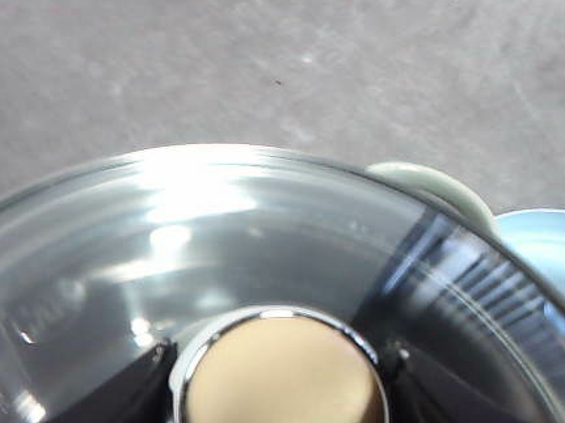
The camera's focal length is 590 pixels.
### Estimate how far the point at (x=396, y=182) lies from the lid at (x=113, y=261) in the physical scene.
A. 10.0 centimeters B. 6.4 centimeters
A

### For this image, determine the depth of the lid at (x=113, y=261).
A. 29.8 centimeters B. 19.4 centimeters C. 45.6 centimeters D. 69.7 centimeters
B

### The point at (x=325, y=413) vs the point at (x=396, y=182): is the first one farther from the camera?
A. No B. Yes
A

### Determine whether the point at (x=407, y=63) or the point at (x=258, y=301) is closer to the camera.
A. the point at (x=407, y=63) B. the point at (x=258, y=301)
B

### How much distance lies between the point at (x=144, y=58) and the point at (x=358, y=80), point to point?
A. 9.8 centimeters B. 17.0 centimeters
B

